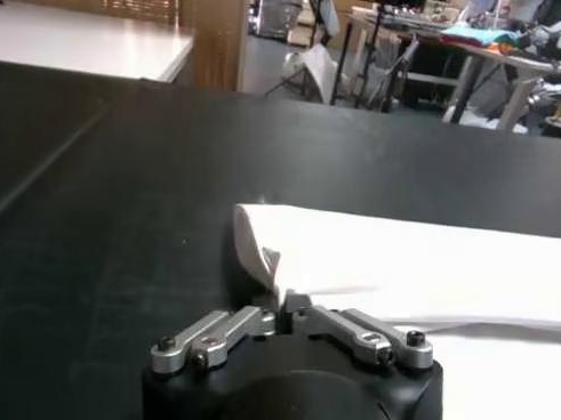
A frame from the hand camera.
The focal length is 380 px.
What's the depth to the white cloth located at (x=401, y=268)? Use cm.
Depth: 28.1 cm.

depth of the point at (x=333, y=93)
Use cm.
Estimated at 326.2 cm.

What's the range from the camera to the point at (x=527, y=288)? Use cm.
26.8 cm or so.

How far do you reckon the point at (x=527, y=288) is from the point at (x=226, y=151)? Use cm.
Around 28.9 cm.

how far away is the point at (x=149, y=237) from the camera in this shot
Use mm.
It's 261 mm away.

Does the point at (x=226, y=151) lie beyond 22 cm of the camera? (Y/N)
Y

